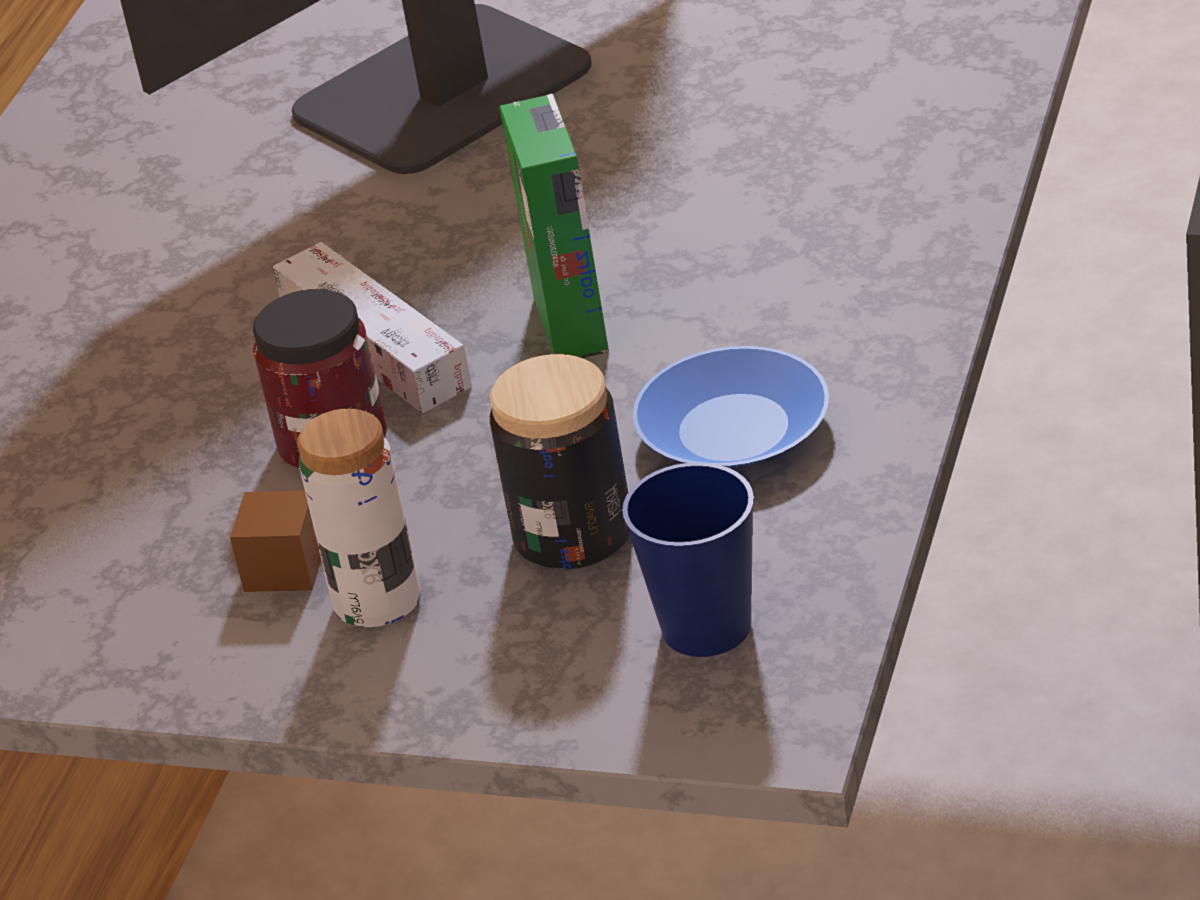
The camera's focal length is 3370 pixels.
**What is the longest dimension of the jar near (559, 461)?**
Based on the photo, the length of the jar near (559, 461) is estimated at 0.15 meters.

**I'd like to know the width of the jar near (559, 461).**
In reality, the jar near (559, 461) is 0.08 meters wide.

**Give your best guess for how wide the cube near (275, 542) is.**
For the cube near (275, 542), the width is 0.06 meters.

